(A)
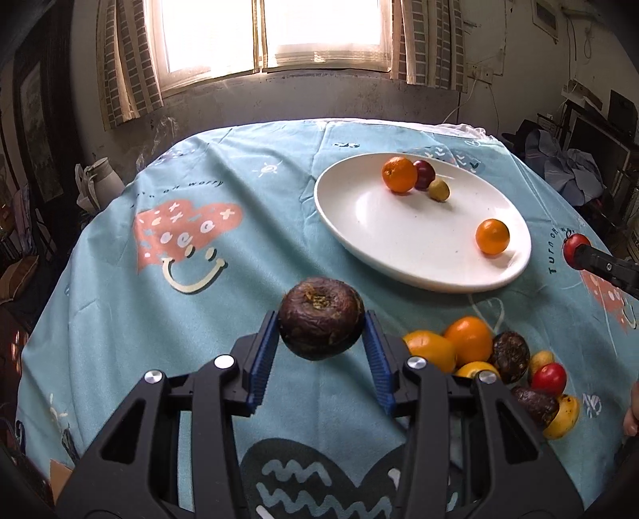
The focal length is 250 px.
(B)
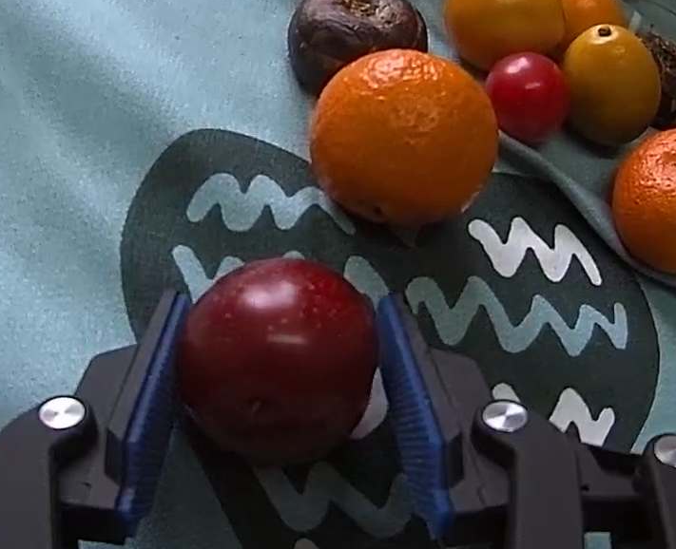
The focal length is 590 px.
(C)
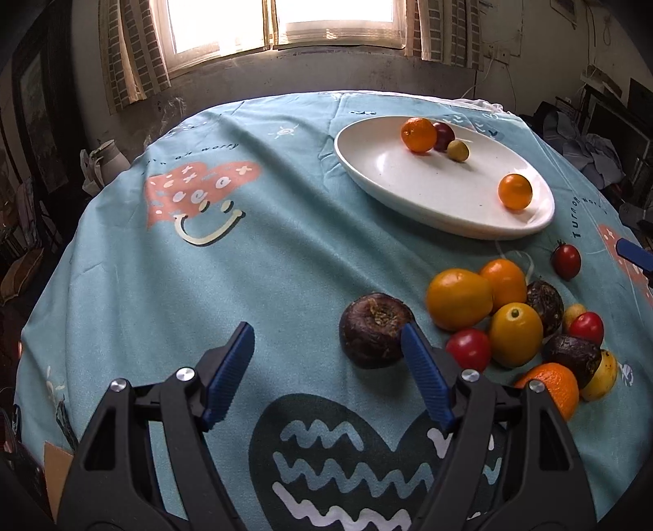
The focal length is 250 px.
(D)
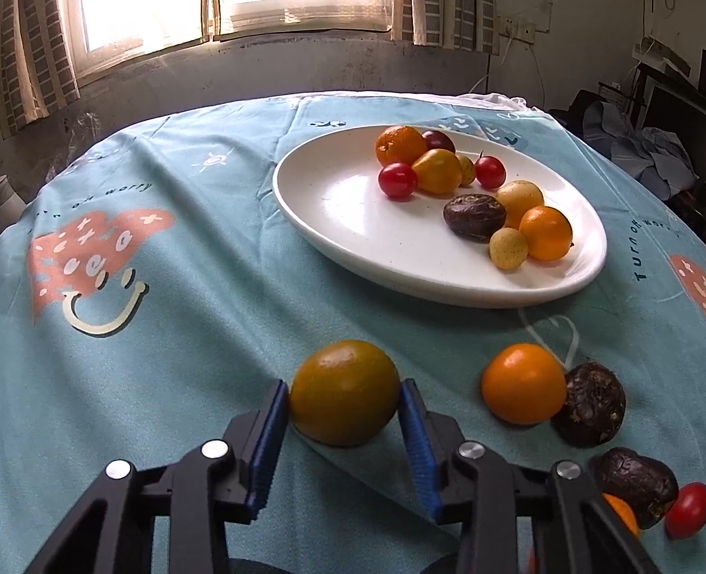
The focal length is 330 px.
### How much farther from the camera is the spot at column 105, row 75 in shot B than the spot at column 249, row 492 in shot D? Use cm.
8.5

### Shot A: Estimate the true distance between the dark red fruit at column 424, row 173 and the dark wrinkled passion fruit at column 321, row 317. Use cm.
27.1

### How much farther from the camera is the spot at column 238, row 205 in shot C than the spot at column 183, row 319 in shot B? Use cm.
11.2

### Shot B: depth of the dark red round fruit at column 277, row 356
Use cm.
10.0

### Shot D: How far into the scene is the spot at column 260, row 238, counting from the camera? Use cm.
22.3

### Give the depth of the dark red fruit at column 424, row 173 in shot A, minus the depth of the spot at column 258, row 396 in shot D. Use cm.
15.6

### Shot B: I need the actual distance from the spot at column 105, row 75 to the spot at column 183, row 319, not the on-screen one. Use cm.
8.5

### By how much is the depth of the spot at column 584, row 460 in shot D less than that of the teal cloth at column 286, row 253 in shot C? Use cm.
7.0

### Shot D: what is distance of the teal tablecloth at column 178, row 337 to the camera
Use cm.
15.9

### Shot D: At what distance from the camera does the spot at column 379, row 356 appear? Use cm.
11.4

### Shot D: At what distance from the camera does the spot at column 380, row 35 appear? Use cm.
83.1

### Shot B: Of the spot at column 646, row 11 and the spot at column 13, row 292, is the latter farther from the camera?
no

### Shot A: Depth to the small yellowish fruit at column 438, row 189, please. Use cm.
28.0

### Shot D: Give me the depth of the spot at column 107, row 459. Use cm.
10.6

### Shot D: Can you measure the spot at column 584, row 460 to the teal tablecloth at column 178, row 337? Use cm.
21.4

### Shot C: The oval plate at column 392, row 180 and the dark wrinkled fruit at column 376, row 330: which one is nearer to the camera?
dark wrinkled fruit

